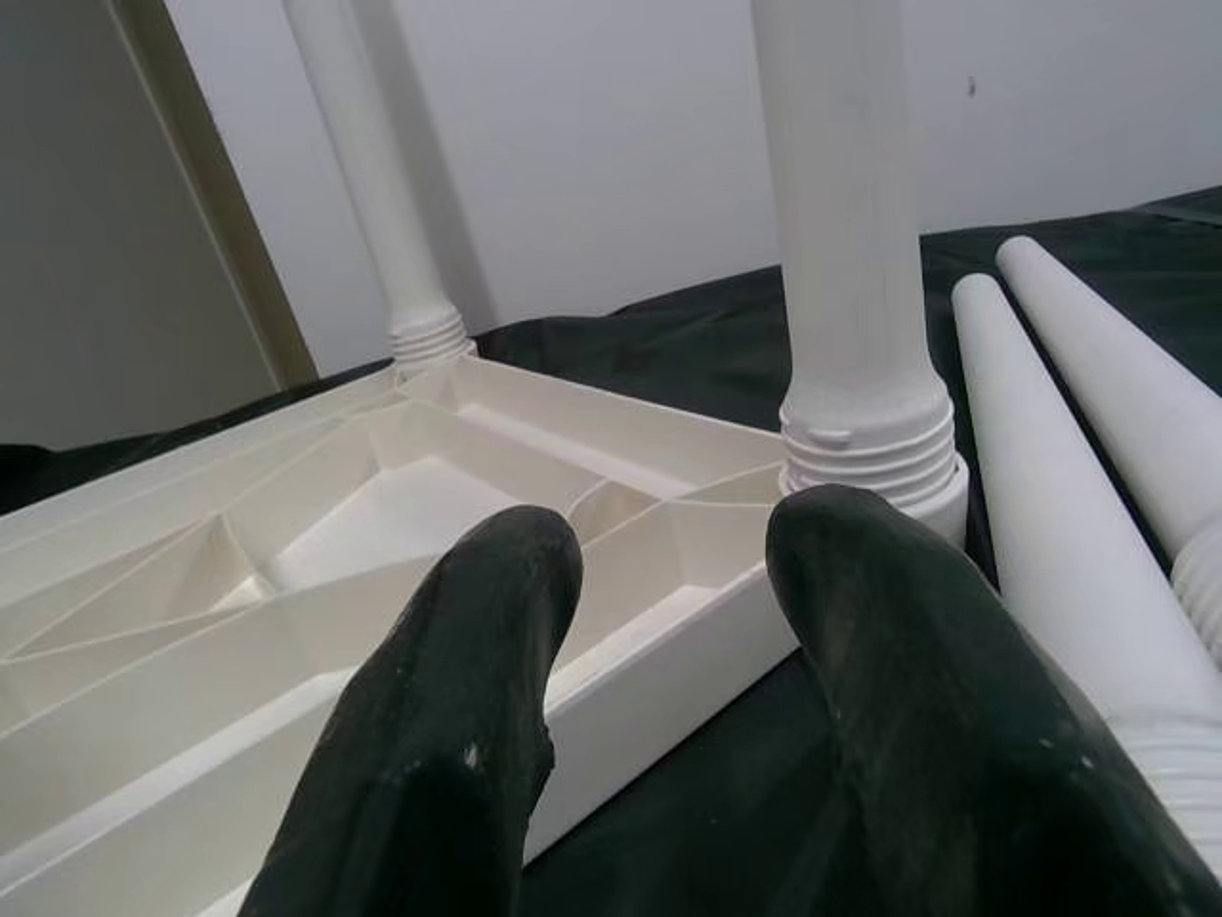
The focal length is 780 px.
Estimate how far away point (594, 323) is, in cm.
49.6
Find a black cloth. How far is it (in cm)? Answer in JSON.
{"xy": [736, 830], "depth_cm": 15.4}
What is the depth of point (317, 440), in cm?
39.7
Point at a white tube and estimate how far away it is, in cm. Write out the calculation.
Pixel: (426, 323)
Edges: (347, 185), (405, 166)
Apparent span = √((405 - 347)² + (185 - 166)²) = 61 px
Real span ≈ 3.6 cm
Distance from the camera = focal length · real span / apparent span = 780 · 3.6 / 61 = 46.0 cm
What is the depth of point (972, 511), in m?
0.22
